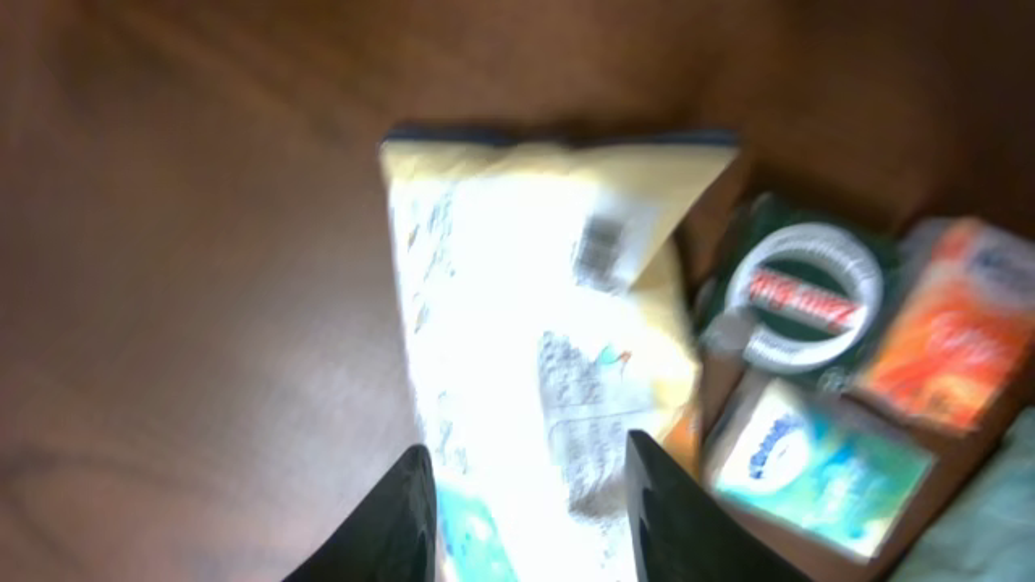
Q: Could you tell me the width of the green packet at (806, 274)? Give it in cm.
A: 6.7 cm.
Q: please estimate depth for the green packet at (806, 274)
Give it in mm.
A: 202 mm.
